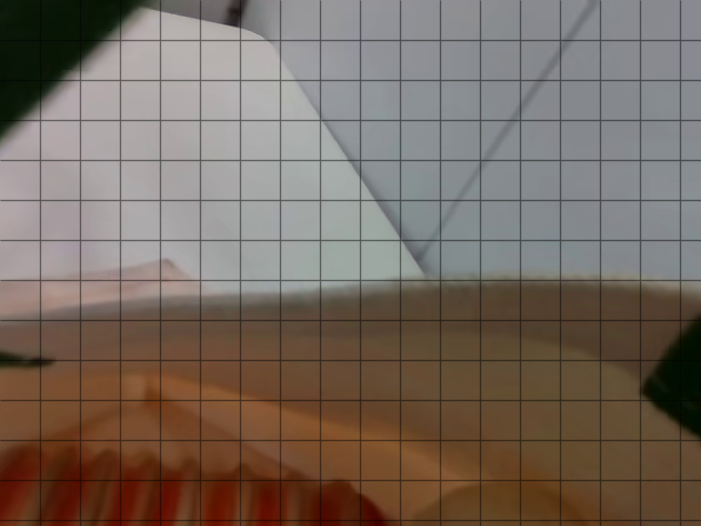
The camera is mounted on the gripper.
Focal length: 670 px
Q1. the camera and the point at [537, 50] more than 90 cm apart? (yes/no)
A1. No

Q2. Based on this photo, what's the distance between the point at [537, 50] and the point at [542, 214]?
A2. 10.6 cm

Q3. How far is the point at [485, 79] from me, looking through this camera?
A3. 46.7 cm

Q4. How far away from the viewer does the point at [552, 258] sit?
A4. 42.6 cm

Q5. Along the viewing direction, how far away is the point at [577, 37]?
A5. 40.8 cm

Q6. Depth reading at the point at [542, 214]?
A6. 43.1 cm

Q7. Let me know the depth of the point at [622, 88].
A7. 38.6 cm

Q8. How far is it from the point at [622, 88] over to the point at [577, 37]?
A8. 4.7 cm

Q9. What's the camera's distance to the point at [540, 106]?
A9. 43.1 cm

